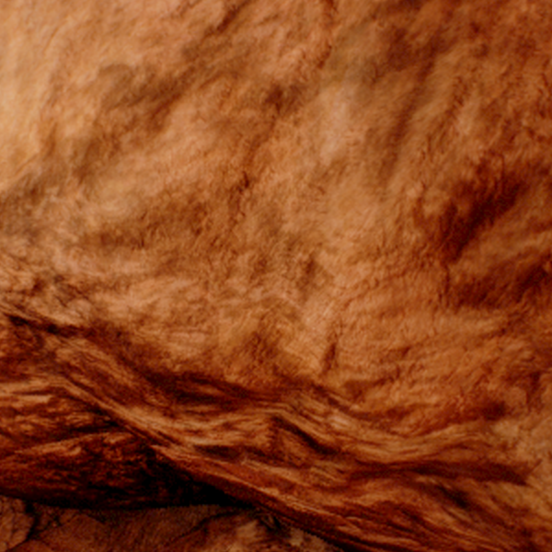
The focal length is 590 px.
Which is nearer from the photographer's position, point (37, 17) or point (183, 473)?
point (37, 17)

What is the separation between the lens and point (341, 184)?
695 centimetres

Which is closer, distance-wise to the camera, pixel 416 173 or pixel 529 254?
pixel 416 173

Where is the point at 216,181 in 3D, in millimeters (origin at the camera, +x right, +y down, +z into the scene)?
(-728, -1134, 7082)

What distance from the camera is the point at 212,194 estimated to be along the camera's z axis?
710 centimetres

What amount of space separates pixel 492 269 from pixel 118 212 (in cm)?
449

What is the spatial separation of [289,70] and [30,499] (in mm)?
15173

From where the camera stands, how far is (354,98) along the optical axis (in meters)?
7.12

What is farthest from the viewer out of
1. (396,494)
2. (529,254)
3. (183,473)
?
(183,473)

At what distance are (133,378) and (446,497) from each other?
5171 mm

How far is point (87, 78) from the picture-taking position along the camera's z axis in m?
7.09

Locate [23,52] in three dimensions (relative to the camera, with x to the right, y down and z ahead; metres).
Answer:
(-3.19, -2.80, 7.35)

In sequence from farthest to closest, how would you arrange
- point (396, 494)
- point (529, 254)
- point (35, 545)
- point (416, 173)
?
point (35, 545)
point (396, 494)
point (529, 254)
point (416, 173)

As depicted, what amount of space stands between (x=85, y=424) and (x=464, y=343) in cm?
878

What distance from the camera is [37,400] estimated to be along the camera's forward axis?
1175cm

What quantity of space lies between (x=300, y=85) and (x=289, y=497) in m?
7.46

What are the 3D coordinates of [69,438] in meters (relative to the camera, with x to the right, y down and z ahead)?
(-4.75, 3.73, 13.25)

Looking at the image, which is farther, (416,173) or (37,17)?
(37,17)

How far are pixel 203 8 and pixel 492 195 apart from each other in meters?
4.11

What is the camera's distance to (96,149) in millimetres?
6957

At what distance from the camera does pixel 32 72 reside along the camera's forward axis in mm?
7284

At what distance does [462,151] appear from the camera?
6.65 meters

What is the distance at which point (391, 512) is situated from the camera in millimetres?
10109
